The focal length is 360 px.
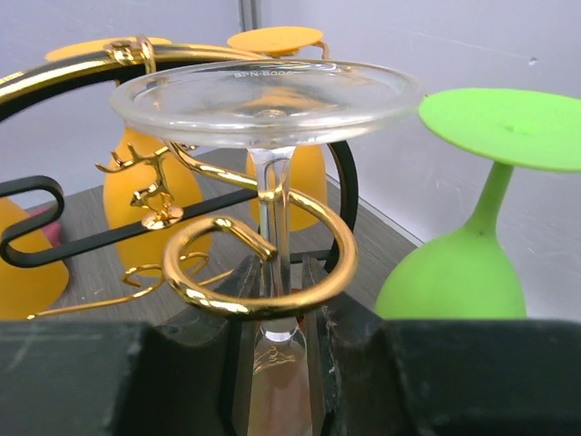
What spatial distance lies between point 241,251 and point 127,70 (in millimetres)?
339

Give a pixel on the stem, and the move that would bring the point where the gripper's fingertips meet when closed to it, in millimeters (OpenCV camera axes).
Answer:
[272, 186], offset (-1, -28, -50)

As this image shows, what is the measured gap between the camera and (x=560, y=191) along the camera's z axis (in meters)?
0.32

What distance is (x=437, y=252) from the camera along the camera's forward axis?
177mm

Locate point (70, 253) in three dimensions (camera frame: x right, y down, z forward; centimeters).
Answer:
(-11.0, 1.6, 18.1)

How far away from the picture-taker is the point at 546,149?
0.399 ft

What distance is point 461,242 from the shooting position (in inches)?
6.58

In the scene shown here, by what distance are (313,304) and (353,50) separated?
1.544 ft

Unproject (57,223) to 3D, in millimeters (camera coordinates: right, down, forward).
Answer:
(-315, 2, 489)

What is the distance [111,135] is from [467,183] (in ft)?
1.88

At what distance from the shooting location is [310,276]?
106mm

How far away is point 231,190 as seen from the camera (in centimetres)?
57.5

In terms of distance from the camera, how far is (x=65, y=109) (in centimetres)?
57.1

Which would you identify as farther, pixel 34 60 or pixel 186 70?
pixel 34 60

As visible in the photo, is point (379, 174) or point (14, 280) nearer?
point (14, 280)

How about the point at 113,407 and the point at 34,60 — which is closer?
the point at 113,407

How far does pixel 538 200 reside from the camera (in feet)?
1.11

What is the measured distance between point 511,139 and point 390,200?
1.292 feet
